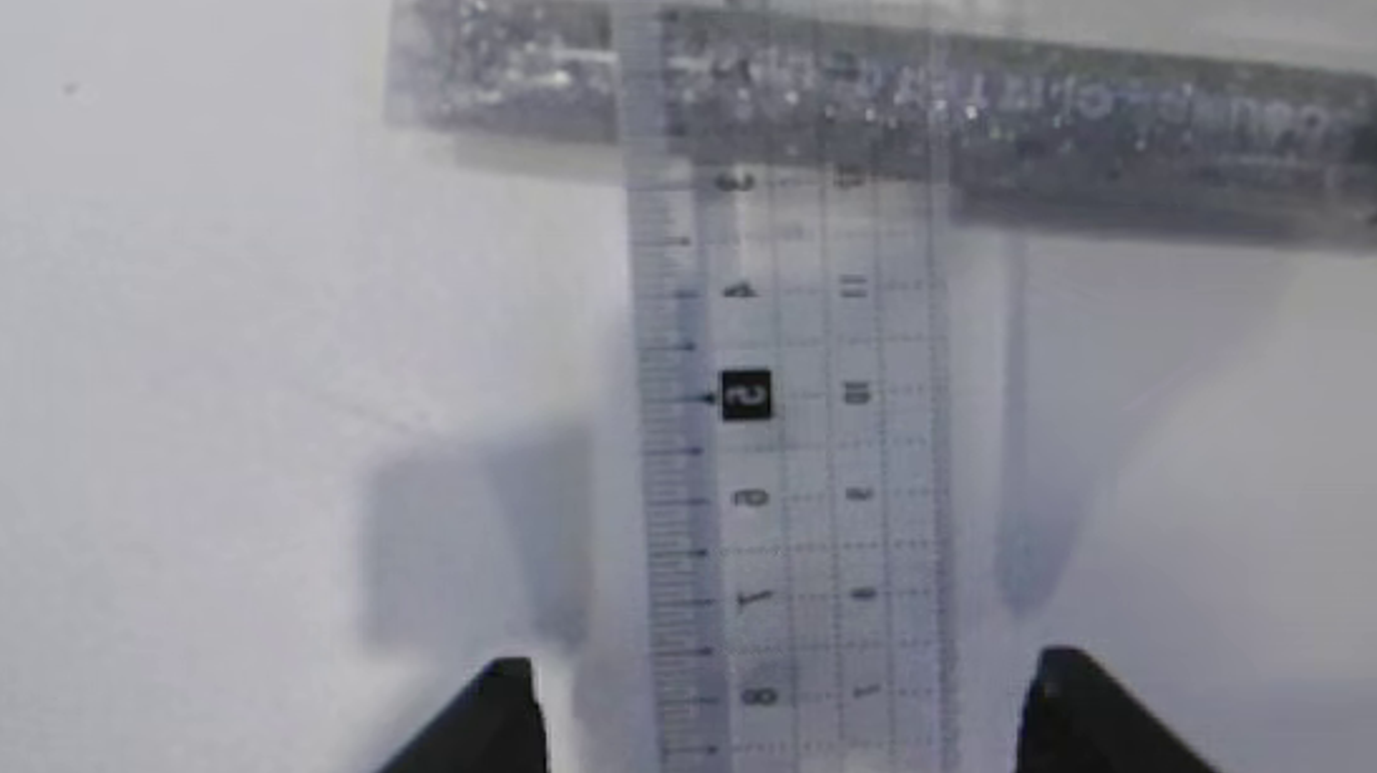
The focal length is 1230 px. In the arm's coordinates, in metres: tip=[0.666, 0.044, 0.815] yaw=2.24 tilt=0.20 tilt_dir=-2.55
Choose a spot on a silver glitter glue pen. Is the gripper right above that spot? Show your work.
Silver glitter glue pen: pixel (935, 112)
Going straight down, the gripper lands at: (778, 682)
Offset right in the image ≈ 0.015 m
Offset up in the image ≈ 0.056 m
Image right, in the arm's axes = (cos(yaw), sin(yaw)) = (cos(2.24), sin(2.24)) = (-0.620, 0.784)
Image up, in the arm's axes = (-sin(yaw), cos(yaw)) = (-0.784, -0.620)
Move = offset right · image right + offset up · image up = 0.015 · (-0.620, 0.784) + 0.056 · (-0.784, -0.620) = (-0.053, -0.023) m
Goal = tip + move = (0.666, 0.044) + (-0.053, -0.023) = (0.613, 0.021) m
Distance to move = √((-0.053)² + (-0.023)²) = 0.058 m
Lined up (within 0.02 m)? 0.058 ≥ 0.02, so no
